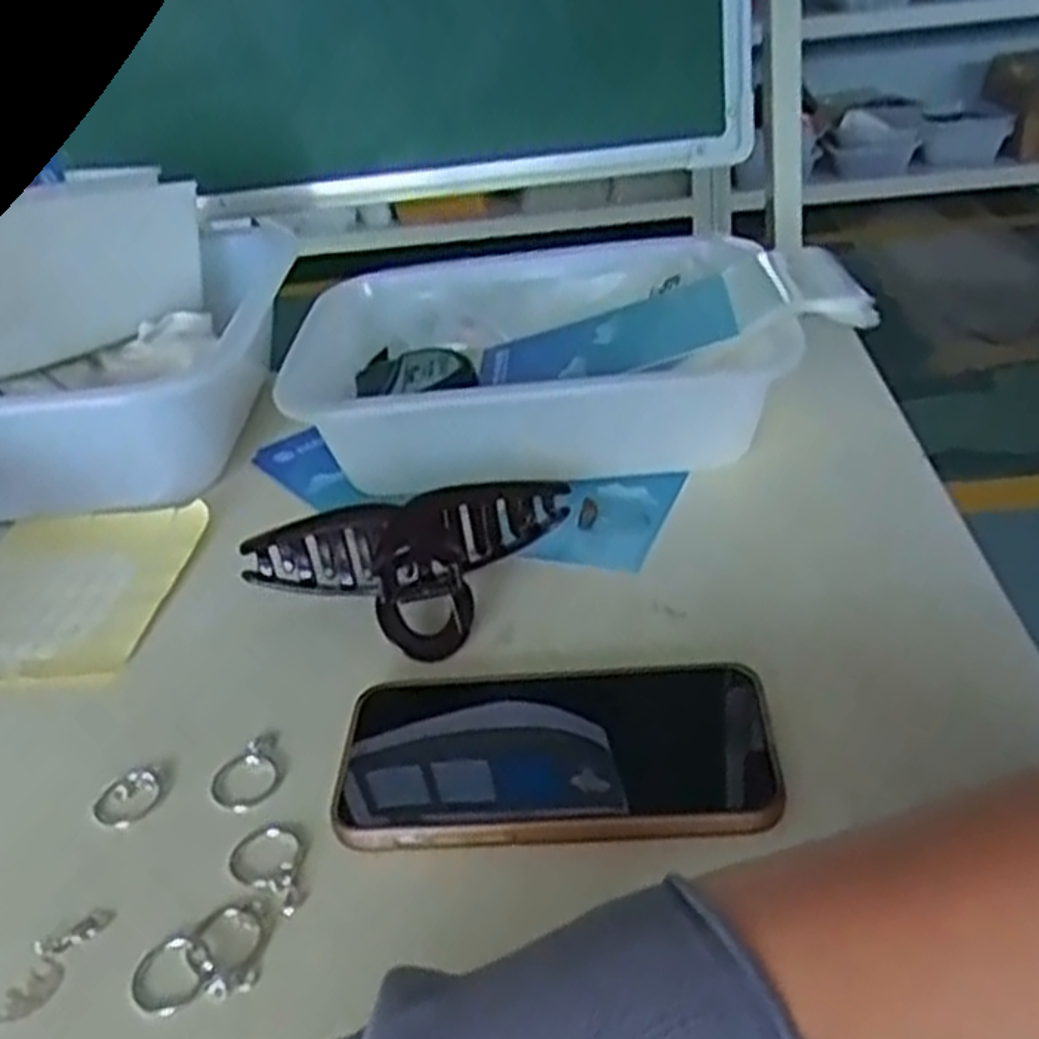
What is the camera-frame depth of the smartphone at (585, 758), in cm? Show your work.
Edges: (337, 773), (775, 753)
Real span parallel to the image plane ≈ 15.2 cm
Apparent span = √((775 − 337)² + (773 − 753)²) = 438 px
Focal length ≈ 1100 px
Depth = focal length × real span ÷ apparent span = 1100 × 15.2 ÷ 438 = 38.2 cm
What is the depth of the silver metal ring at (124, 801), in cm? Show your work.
Edges: (102, 825), (158, 769)
Real span parallel to the image plane ≈ 2.8 cm
Apparent span = √((158 − 102)² + (825 − 769)²) = 79 px
Depth = focal length × real span ÷ apparent span = 1100 × 2.8 ÷ 79 = 39.0 cm
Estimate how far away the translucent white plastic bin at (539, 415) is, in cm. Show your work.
Edges: (272, 392), (806, 348)
Real span parallel to the image plane ≈ 28.4 cm
Apparent span = √((806 − 272)² + (392 − 348)²) = 536 px
Depth = focal length × real span ÷ apparent span = 1100 × 28.4 ÷ 536 = 58.3 cm
